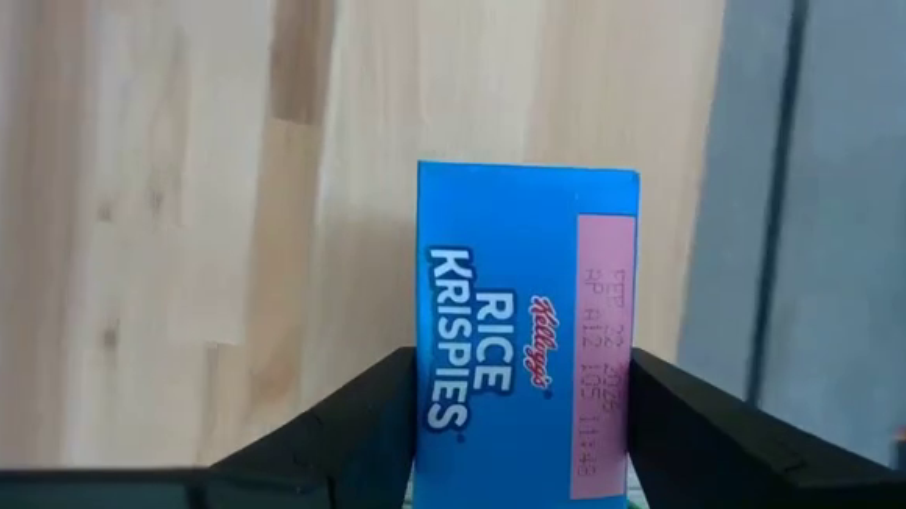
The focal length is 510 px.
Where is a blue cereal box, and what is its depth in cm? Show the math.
Pixel: (527, 228)
Opposite edges: (418, 344), (628, 351)
Apparent size = √((628 − 418)² + (351 − 344)²) = 210 px
True size ≈ 4.1 cm
Distance from the camera = focal length × true size / apparent size = 510 × 4.1 / 210 = 10.0 cm
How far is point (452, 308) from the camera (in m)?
0.096
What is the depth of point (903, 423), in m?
2.082
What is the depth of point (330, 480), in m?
0.059
